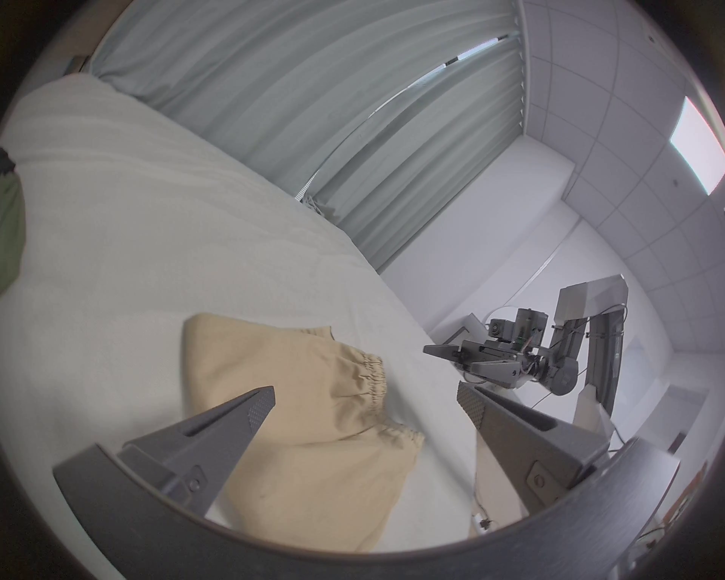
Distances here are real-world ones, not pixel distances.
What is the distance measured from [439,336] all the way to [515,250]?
1488 millimetres

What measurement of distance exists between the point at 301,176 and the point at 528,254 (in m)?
2.72

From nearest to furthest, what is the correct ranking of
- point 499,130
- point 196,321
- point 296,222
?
point 196,321 < point 296,222 < point 499,130

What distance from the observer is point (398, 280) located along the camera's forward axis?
2.20m

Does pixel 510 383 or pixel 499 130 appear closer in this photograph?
pixel 510 383

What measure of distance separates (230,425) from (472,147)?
229.4cm

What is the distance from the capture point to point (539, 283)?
2004 millimetres

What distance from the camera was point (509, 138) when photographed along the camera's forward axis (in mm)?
1586

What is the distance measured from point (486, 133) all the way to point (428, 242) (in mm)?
1314

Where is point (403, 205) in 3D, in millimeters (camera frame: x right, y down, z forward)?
(367, -758, 1647)

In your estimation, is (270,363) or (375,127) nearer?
(270,363)

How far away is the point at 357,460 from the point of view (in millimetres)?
140

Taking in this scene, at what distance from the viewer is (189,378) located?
10.9cm

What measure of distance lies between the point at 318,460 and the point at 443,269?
2.17 meters

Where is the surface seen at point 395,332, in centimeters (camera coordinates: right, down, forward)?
(11.2, 14.2, 64.9)

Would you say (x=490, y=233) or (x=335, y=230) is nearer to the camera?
(x=335, y=230)

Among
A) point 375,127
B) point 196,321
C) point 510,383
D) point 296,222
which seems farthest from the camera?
point 375,127

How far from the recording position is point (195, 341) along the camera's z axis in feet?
0.44

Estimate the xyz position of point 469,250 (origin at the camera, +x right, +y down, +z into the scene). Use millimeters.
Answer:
(1163, -438, 1954)

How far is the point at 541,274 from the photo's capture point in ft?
6.54

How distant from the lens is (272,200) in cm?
71.8

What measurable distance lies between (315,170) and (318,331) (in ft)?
3.74

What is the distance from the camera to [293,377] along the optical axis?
18.8 cm
